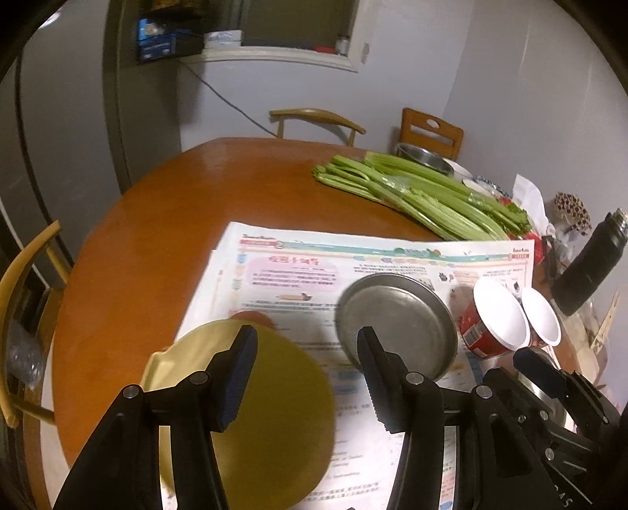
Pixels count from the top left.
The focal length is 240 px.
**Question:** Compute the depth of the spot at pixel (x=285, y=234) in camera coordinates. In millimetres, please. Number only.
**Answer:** 327

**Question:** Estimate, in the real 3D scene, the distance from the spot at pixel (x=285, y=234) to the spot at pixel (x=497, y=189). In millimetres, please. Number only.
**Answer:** 731

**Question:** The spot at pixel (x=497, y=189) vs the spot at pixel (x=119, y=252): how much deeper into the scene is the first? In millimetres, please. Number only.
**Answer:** 332

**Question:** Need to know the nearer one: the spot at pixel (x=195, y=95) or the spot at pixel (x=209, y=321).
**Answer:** spot at pixel (x=209, y=321)

